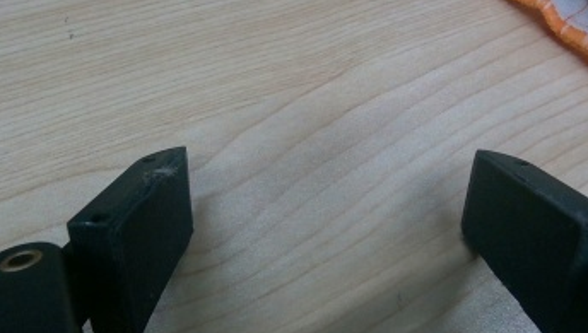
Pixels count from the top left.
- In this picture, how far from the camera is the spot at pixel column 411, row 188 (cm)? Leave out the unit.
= 10.8
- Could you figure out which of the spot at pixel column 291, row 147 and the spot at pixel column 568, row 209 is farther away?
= spot at pixel column 291, row 147
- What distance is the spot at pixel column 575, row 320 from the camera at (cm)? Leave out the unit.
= 6.4
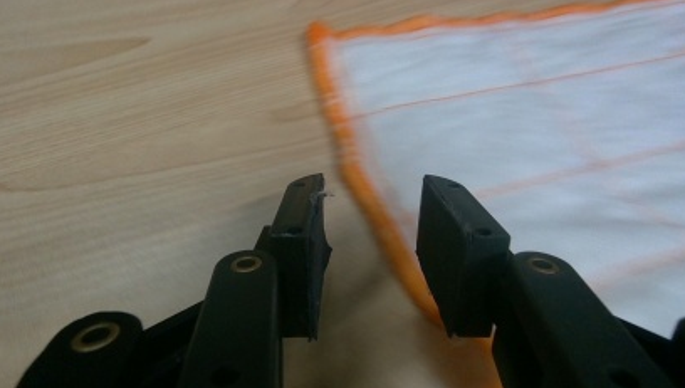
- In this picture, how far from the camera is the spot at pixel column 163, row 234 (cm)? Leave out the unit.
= 11.5
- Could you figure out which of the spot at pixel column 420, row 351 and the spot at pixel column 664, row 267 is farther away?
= spot at pixel column 664, row 267
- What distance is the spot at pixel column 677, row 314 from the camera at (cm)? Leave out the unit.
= 12.3
